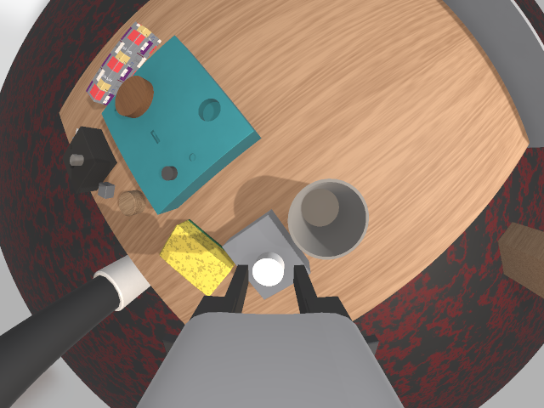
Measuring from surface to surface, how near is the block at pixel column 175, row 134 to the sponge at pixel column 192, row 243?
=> 2.3 cm.
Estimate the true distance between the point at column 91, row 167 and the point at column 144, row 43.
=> 20.9 cm.
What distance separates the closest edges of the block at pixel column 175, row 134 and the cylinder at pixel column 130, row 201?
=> 3.8 cm.
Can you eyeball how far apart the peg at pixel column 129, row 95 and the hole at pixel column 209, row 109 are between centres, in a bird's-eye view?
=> 11.2 cm.
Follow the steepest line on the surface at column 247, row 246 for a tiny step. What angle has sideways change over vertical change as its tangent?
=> 90 degrees.
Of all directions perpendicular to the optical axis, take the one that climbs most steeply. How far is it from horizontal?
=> 10 degrees.
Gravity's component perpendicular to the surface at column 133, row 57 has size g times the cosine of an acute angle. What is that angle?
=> 90 degrees.
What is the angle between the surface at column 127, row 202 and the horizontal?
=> 0 degrees.
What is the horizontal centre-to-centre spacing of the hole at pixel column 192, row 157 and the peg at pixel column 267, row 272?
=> 15.4 cm.
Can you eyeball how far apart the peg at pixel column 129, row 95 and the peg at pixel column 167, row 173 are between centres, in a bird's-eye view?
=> 11.8 cm.
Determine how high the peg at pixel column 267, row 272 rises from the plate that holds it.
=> 1.9 cm.
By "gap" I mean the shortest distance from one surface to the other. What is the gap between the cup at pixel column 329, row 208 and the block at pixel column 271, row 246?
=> 1.9 cm.
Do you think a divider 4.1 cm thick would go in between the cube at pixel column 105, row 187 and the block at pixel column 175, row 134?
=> Yes.
